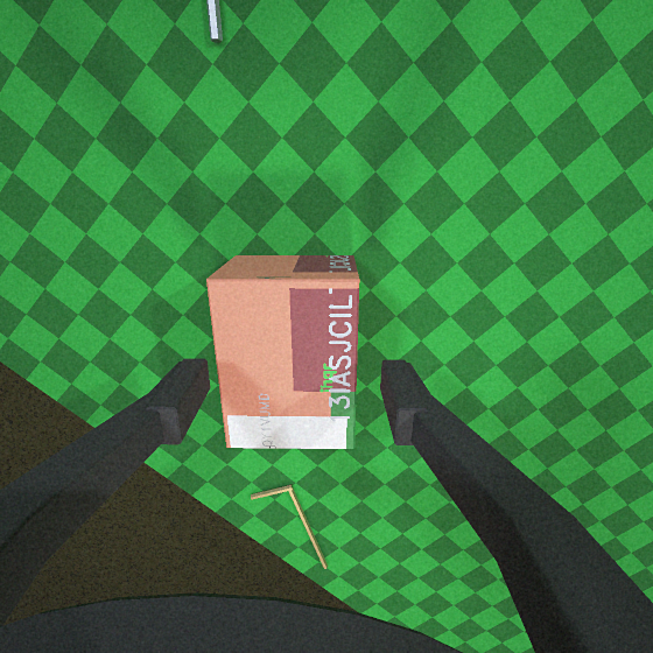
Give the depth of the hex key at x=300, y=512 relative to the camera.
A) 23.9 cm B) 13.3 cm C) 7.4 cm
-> A) 23.9 cm
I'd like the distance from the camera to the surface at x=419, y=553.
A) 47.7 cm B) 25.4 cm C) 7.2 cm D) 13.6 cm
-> B) 25.4 cm
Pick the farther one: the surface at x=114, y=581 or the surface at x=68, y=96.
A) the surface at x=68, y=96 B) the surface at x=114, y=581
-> B) the surface at x=114, y=581
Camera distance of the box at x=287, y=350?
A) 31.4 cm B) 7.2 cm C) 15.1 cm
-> C) 15.1 cm
